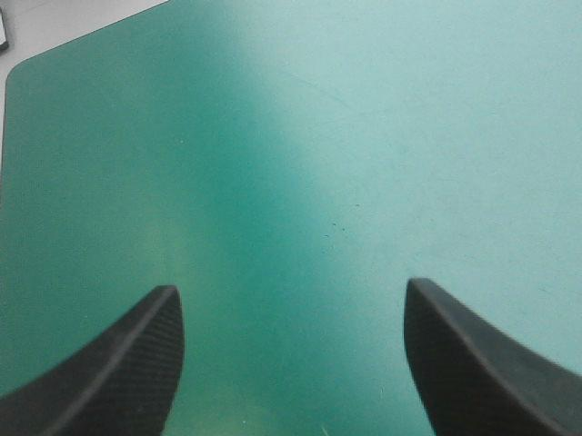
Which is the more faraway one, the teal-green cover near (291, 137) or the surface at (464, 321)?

the teal-green cover near (291, 137)

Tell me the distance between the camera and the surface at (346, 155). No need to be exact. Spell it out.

forty-six centimetres

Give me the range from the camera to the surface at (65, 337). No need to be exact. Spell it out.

forty-four centimetres

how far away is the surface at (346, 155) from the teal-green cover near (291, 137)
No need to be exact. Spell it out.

seven centimetres

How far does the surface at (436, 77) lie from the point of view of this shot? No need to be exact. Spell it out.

forty-eight centimetres

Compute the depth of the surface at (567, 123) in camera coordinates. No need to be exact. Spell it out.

forty-two centimetres

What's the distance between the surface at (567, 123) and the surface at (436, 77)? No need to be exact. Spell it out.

thirteen centimetres

